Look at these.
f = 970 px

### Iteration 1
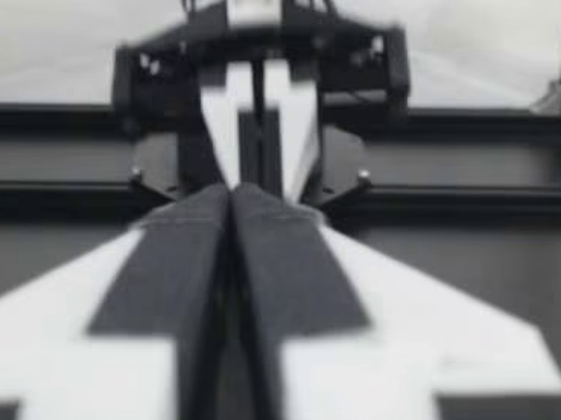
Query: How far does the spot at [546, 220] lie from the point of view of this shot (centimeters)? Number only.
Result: 74.7

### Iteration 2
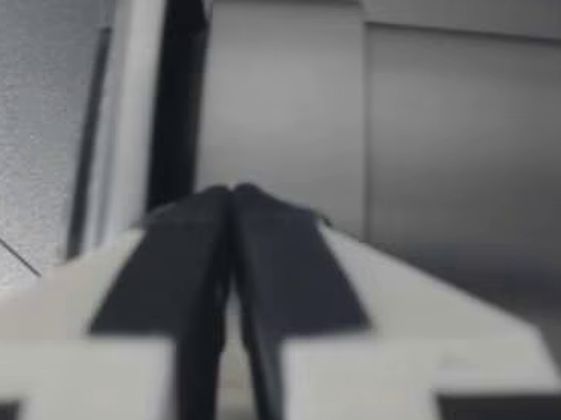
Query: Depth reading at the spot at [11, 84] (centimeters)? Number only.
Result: 43.1
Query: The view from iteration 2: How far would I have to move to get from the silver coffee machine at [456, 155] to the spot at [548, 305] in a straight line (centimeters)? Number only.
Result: 3.3
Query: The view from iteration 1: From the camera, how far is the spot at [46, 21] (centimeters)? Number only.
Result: 88.6

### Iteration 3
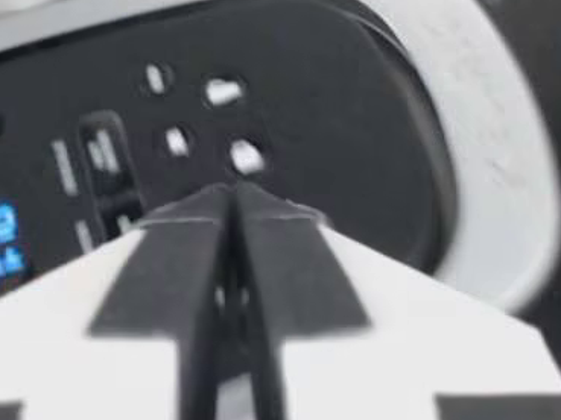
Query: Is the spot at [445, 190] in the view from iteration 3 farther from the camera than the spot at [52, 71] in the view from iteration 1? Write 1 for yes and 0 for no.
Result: 0
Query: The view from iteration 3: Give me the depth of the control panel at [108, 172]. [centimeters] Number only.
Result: 19.9
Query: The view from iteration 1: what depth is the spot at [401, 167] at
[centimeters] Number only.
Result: 81.4
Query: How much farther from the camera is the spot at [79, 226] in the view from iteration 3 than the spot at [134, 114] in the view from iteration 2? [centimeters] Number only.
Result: 2.6
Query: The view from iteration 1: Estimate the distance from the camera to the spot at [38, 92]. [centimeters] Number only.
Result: 91.9
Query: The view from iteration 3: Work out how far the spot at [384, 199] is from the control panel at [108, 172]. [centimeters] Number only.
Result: 5.6
